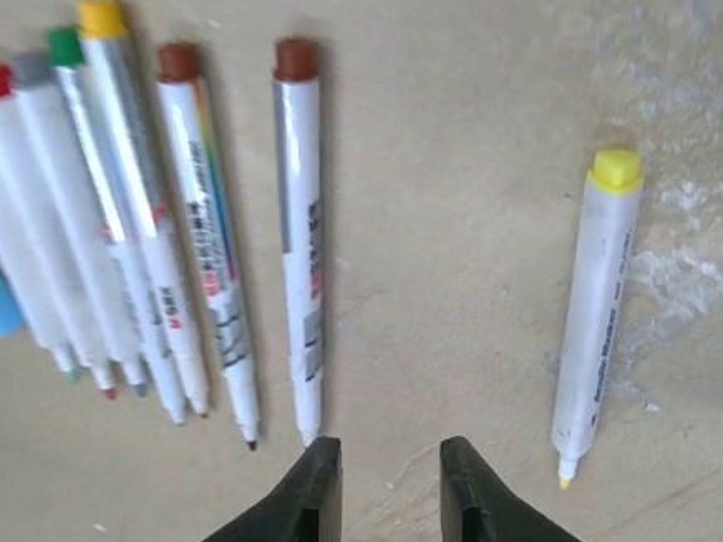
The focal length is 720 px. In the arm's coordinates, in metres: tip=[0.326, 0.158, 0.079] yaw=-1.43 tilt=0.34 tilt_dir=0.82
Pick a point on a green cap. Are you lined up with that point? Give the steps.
Green cap: pixel (65, 48)
Spot straight below the gripper: (442, 293)
Offset right in the picture ≈ -0.092 m
Offset up in the picture ≈ 0.064 m
Picture right, in the arm's axes = (cos(yaw), sin(yaw)) = (cos(-1.43), sin(-1.43)) = (0.140, -0.990)
Picture up, in the arm's axes = (-sin(yaw), cos(yaw)) = (0.990, 0.140)
Move = offset right × picture right + offset up × picture up = -0.092 × (0.140, -0.990) + 0.064 × (0.990, 0.140) = (0.050, 0.100) m
New position = tip + move = (0.326, 0.158) + (0.050, 0.100) = (0.376, 0.258) m
Distance to move = √(0.050² + 0.100²) = 0.112 m
Lined up (within 0.02 m)? 0.112 ≥ 0.02, so no
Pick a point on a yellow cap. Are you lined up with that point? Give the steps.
Yellow cap: pixel (616, 174)
Spot straight below the gripper: (442, 293)
Offset right in the picture ≈ 0.040 m
Offset up in the picture ≈ 0.042 m
Picture right, in the arm's axes = (cos(yaw), sin(yaw)) = (cos(-1.43), sin(-1.43)) = (0.140, -0.990)
Picture up, in the arm's axes = (-sin(yaw), cos(yaw)) = (0.990, 0.140)
Move = offset right × picture right + offset up × picture up = 0.040 × (0.140, -0.990) + 0.042 × (0.990, 0.140) = (0.047, -0.034) m
New position = tip + move = (0.326, 0.158) + (0.047, -0.034) = (0.373, 0.124) m
Distance to move = √(0.047² + (-0.034)²) = 0.058 m
Lined up (within 0.02 m)? 0.058 ≥ 0.02, so no
